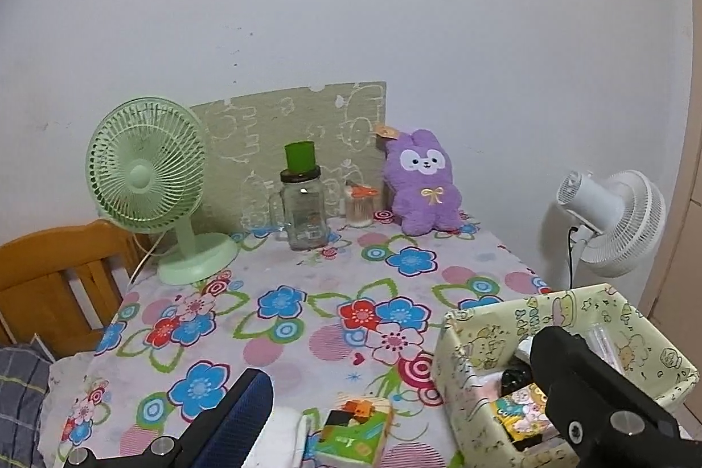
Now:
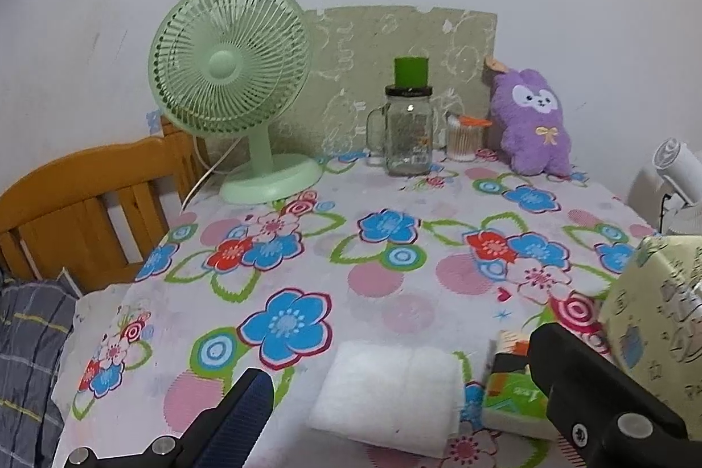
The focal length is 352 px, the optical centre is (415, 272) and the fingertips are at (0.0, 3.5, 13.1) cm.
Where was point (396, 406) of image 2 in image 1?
[256, 447]
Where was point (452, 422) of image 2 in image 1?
[294, 460]
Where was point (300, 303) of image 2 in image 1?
[210, 372]
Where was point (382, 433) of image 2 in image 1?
[250, 466]
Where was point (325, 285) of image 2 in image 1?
[227, 357]
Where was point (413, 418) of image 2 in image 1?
[268, 456]
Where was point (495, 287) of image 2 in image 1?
[353, 352]
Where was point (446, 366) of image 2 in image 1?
[293, 420]
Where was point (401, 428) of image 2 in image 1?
[260, 463]
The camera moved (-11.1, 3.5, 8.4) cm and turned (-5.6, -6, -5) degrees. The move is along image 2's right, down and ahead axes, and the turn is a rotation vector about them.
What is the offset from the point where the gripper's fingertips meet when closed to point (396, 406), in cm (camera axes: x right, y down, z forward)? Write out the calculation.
In image 1: (256, 447)
Lens distortion: too large to triangulate
Estimated depth ≈ 19.9 cm
Right of the camera ≈ -1.1 cm
Down from the camera ≈ 8.0 cm
Offset = (right, down, depth) - fingertips = (-1.1, 8.0, 19.9) - (0.0, 3.5, 13.1) = (-1.1, 4.5, 6.8) cm
Between the fingers? no
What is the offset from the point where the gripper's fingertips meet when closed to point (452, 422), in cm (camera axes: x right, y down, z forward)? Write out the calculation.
In image 1: (294, 460)
Lens distortion: too large to triangulate
Estimated depth ≈ 19.8 cm
Right of the camera ≈ 2.2 cm
Down from the camera ≈ 9.1 cm
Offset = (right, down, depth) - fingertips = (2.2, 9.1, 19.8) - (0.0, 3.5, 13.1) = (2.2, 5.6, 6.7) cm
Between the fingers? no
